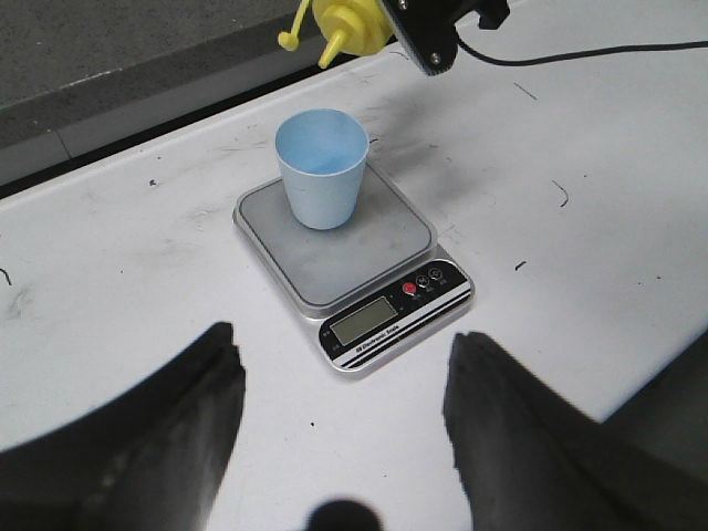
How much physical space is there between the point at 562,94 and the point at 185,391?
66.8 centimetres

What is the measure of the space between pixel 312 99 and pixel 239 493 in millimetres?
434

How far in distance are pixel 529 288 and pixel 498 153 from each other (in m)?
0.174

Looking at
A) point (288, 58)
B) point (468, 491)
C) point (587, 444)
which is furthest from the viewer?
point (288, 58)

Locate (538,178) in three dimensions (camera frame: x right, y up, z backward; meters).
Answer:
(0.194, 0.066, -0.576)

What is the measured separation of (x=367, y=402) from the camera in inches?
16.67

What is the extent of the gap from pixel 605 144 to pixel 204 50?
1.459ft

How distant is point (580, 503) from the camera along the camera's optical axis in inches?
2.89

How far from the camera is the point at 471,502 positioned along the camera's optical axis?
106 mm

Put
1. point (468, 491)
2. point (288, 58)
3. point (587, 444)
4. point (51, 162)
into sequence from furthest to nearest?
point (288, 58), point (51, 162), point (468, 491), point (587, 444)

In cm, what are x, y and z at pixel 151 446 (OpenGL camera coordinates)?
(-2.8, -2.9, -7.6)

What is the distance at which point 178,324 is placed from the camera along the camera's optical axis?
0.460m

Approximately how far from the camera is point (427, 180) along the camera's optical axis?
1.868ft

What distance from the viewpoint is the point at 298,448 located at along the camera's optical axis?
0.401 metres

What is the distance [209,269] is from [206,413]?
41.5cm

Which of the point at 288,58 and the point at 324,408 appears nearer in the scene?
the point at 324,408

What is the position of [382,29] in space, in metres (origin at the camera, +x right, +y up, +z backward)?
(0.019, 0.151, -0.388)

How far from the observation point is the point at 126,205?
537 millimetres

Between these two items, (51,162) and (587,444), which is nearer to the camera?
(587,444)

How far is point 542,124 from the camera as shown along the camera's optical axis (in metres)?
0.629

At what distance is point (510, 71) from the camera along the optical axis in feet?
2.257

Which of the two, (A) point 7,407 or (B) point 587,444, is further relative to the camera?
(A) point 7,407

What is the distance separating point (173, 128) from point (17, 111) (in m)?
0.155
